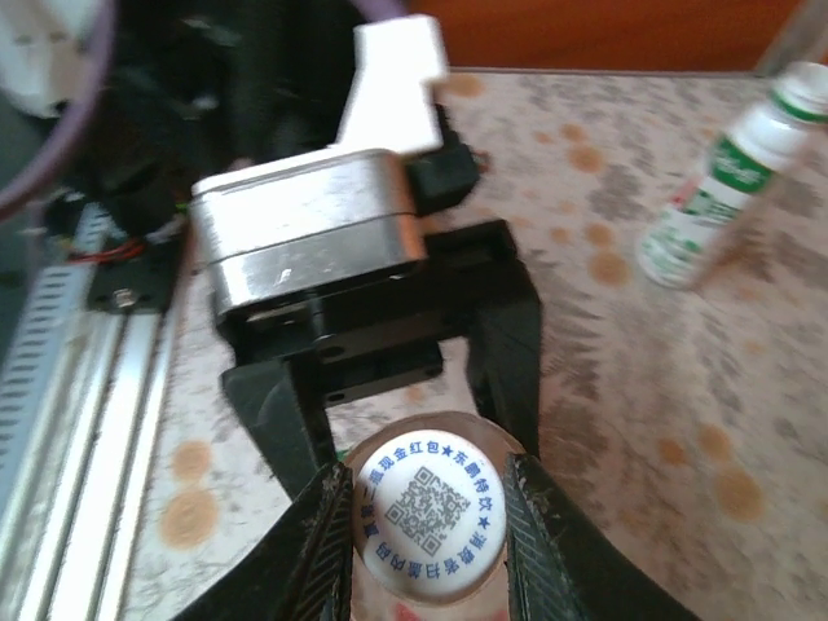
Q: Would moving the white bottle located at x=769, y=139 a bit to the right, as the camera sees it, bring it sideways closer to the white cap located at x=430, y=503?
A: no
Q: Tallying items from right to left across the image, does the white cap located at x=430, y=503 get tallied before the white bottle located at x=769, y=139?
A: no
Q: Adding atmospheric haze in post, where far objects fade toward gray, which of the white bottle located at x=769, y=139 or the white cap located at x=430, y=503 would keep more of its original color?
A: the white cap
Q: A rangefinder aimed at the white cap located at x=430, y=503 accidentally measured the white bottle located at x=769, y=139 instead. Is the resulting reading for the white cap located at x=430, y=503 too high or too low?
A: too high
